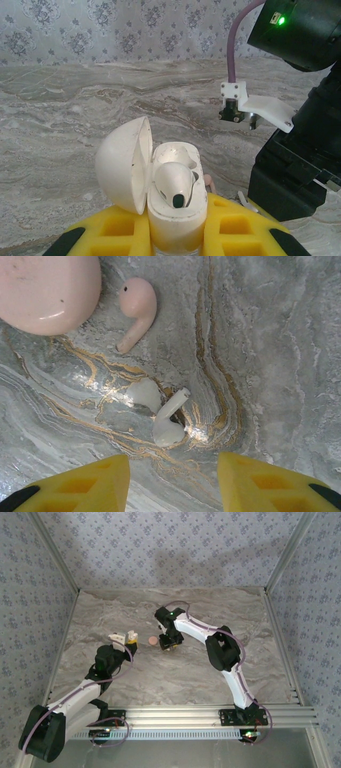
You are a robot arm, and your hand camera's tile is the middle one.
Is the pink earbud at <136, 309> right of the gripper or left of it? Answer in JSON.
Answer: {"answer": "left"}
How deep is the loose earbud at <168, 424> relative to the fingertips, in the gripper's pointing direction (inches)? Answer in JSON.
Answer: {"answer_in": 0.8}
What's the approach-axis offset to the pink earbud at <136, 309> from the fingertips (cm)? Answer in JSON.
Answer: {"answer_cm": 1.8}
